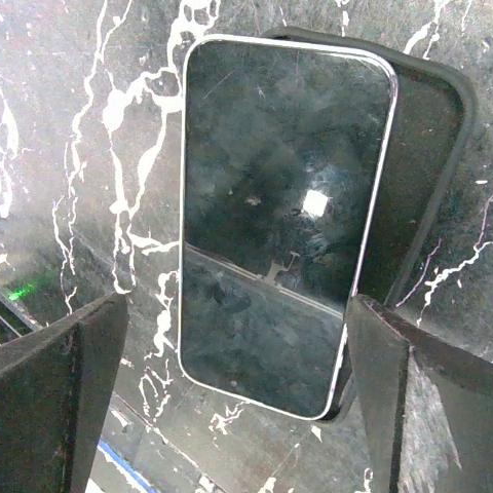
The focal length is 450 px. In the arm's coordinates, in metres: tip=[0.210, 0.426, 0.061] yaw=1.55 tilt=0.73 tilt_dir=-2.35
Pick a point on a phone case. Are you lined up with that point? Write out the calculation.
Phone case: pixel (429, 165)
Where the gripper would land, going straight down: (273, 275)
Gap right in the picture ~ 0.047 m
Gap up in the picture ~ 0.044 m
Picture right, in the arm's axes = (cos(yaw), sin(yaw)) = (cos(1.55), sin(1.55)) = (0.021, 1.000)
Picture up, in the arm's axes = (-sin(yaw), cos(yaw)) = (-1.000, 0.021)
Move = gap right * picture right + gap up * picture up = 0.047 * (0.021, 1.000) + 0.044 * (-1.000, 0.021) = (-0.043, 0.048) m
Target = tip + move = (0.210, 0.426) + (-0.043, 0.048) = (0.167, 0.474) m
Length of the move = sqrt((-0.043)**2 + 0.048**2) = 0.064 m
Lined up (within 0.02 m)? 0.064 >= 0.02, so no
